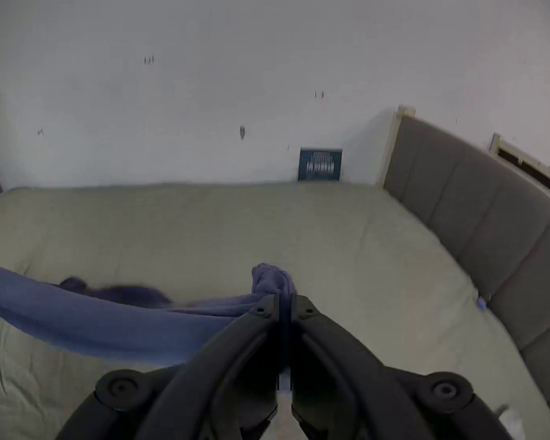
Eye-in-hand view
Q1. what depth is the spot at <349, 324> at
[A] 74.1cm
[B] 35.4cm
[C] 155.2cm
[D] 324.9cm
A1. B

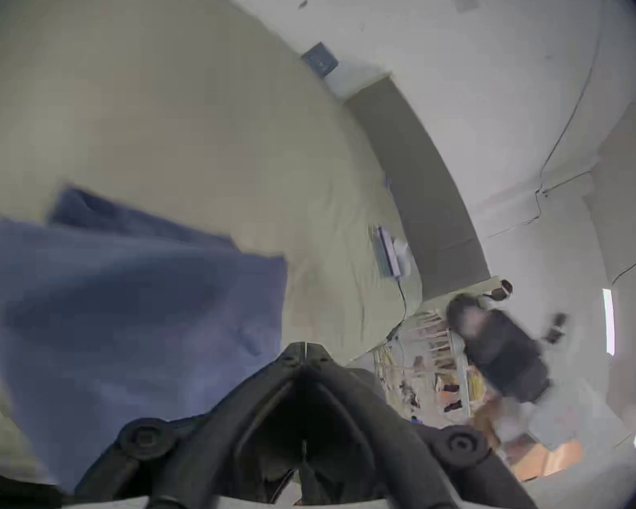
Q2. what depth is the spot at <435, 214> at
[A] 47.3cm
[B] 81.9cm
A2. B

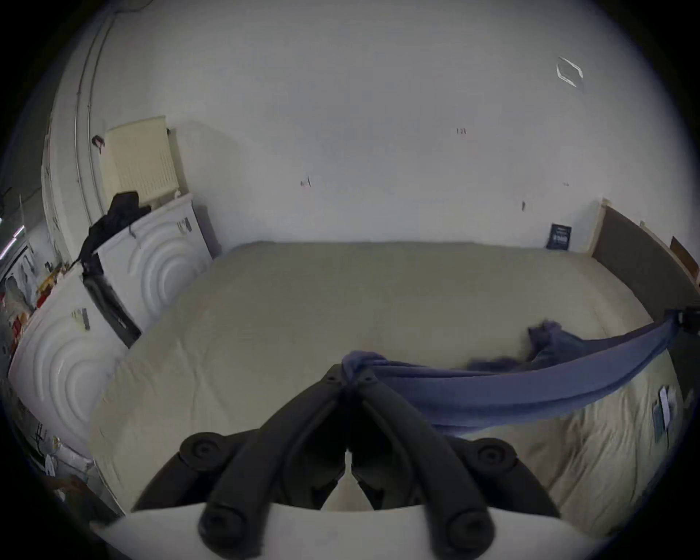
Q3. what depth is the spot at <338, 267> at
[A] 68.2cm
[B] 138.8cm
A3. A

